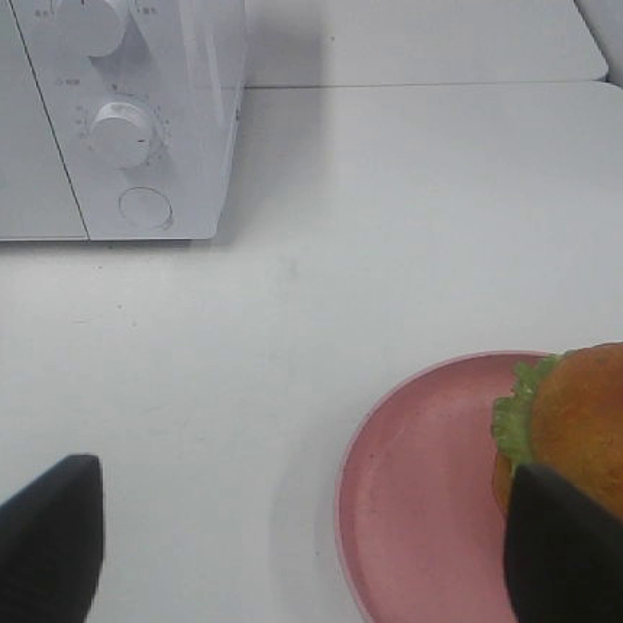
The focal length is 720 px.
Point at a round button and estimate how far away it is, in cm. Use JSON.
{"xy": [145, 209], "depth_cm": 50.1}
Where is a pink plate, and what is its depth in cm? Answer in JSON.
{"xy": [419, 517], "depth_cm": 36.5}
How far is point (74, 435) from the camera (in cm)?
41.7
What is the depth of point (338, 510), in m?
0.350
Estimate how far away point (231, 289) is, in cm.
50.3
